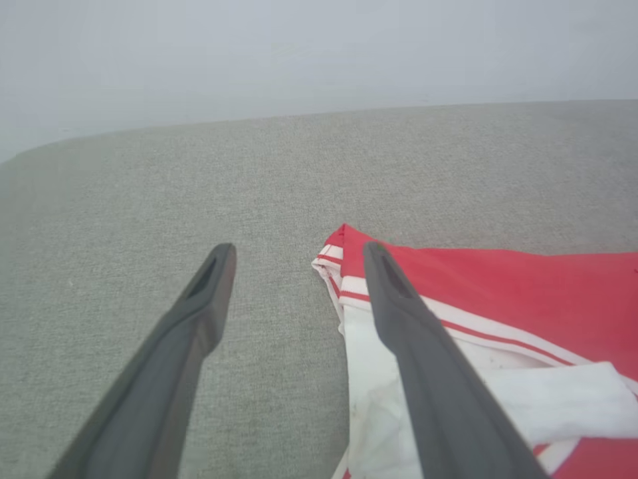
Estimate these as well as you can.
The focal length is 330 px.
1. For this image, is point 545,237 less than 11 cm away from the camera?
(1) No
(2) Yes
1
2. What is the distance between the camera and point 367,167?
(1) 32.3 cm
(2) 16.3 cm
1
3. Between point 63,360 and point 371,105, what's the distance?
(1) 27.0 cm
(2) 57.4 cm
2
